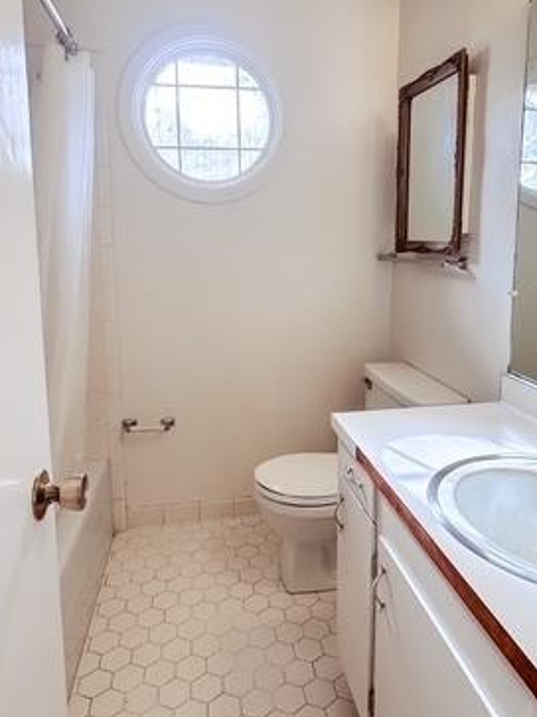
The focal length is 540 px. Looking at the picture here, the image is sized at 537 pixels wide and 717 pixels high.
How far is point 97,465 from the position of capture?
7.81 feet

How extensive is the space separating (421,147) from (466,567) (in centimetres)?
169

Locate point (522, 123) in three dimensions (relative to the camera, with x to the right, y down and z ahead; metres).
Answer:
(0.71, -0.66, 1.41)

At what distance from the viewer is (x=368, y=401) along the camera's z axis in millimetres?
2384

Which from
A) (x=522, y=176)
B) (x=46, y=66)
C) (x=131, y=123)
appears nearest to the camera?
(x=522, y=176)

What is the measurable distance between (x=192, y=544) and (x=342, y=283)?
131cm

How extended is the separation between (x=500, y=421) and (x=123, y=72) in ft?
6.25

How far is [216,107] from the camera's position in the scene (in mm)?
2244

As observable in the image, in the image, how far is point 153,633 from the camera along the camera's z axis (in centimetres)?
193

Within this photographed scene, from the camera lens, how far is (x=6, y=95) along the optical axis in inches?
25.9

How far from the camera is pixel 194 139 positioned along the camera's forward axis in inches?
88.7

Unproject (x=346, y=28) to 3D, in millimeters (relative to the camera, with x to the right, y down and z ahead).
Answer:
(338, -1422, 2178)

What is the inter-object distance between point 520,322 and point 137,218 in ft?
5.06

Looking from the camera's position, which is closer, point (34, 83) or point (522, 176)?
point (522, 176)

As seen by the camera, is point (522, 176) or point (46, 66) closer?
point (522, 176)

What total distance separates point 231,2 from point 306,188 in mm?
804

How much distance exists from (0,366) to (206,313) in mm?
1722

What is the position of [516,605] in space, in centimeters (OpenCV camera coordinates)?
(34, 33, 74)

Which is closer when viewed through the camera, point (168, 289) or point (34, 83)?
point (34, 83)

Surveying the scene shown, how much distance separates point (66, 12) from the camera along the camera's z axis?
80.1 inches

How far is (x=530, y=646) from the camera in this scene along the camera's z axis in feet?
2.22

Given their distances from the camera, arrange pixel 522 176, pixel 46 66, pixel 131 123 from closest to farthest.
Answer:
pixel 522 176 → pixel 46 66 → pixel 131 123

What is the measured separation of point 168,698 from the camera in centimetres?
167
